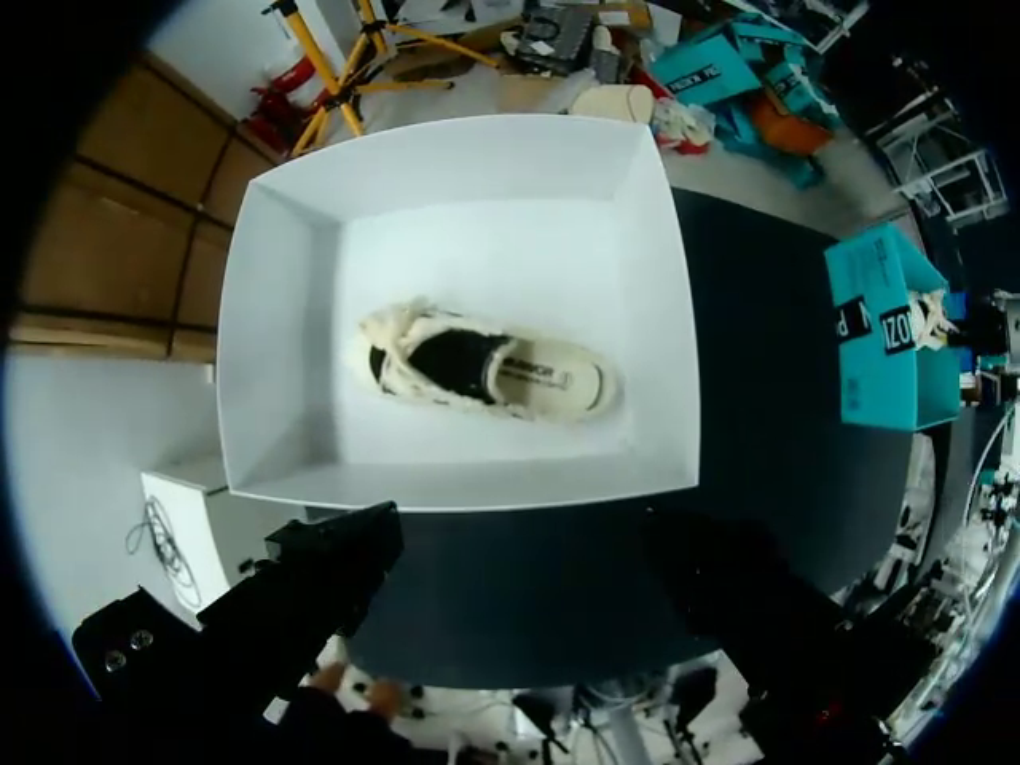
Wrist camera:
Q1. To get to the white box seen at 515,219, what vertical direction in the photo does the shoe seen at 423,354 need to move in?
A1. up

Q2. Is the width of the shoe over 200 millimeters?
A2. nope

